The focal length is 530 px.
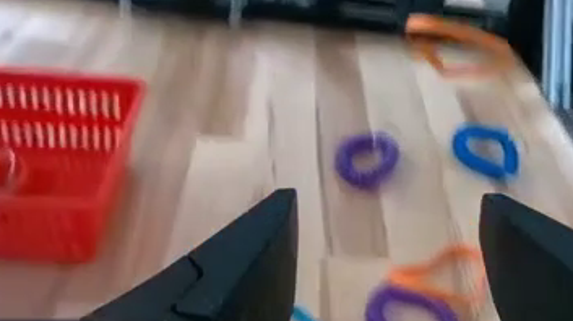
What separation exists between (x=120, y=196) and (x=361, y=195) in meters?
0.156

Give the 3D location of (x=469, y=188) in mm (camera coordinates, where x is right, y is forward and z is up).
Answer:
(136, 378, -21)

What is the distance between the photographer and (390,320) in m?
0.288

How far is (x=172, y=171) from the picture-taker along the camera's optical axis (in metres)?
0.366

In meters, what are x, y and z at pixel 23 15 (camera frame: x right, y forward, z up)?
(-0.244, 0.510, 0.136)

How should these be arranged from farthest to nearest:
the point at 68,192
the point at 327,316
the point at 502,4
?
the point at 502,4 → the point at 68,192 → the point at 327,316

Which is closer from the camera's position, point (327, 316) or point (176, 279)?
point (176, 279)

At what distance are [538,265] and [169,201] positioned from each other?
0.289 meters

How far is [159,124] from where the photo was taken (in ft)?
1.326

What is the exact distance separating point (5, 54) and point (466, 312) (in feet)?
1.346

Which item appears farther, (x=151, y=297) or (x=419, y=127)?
(x=419, y=127)

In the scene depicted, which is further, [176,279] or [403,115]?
[403,115]

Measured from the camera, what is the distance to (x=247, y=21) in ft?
1.796

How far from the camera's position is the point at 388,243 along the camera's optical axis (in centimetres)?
33.1

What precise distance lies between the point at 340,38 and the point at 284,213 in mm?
468

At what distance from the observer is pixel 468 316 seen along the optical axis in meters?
0.293

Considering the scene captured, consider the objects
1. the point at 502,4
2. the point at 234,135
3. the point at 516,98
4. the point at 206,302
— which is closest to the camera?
the point at 206,302

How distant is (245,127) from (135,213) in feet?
0.368

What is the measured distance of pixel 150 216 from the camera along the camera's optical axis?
33.4 cm

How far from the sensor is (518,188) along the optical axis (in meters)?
0.383

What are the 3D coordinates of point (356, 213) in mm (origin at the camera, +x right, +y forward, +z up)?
(47, 350, -35)

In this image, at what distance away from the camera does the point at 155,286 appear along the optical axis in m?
0.071

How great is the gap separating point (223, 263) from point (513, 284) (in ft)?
0.162
